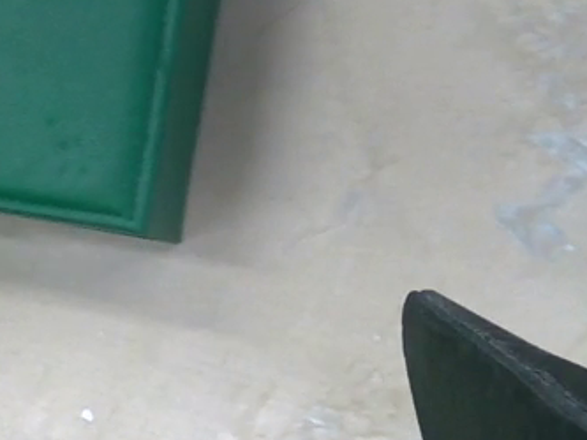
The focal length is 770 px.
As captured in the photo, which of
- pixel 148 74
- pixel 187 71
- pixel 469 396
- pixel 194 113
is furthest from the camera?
pixel 194 113

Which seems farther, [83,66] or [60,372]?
[60,372]

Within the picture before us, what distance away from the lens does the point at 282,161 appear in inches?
14.63

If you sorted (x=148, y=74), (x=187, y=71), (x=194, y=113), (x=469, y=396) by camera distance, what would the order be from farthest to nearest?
(x=194, y=113), (x=187, y=71), (x=148, y=74), (x=469, y=396)

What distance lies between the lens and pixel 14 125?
284 millimetres

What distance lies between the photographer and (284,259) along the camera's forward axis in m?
0.369

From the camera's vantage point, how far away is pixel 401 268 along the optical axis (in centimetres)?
36.7

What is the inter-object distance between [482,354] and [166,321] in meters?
0.268

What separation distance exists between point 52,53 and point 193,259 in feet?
0.412

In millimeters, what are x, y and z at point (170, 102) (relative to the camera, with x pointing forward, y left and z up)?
(294, 48, 45)

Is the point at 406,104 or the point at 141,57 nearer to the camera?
the point at 141,57

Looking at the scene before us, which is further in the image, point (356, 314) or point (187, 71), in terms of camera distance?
point (356, 314)

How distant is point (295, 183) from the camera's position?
37.1 centimetres

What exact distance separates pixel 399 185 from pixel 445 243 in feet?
0.112

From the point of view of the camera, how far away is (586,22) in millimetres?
375

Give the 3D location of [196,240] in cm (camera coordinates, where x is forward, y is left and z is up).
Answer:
(37.0, 4.8, -1.0)

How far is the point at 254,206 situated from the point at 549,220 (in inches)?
5.30

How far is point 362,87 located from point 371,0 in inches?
1.66

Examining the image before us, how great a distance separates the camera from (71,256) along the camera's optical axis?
14.56 inches

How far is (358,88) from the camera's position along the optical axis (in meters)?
0.374

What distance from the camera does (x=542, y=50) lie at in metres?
0.374

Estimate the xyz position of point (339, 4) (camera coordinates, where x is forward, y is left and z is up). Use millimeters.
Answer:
(377, -21, 104)

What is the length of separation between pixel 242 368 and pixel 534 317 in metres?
0.136
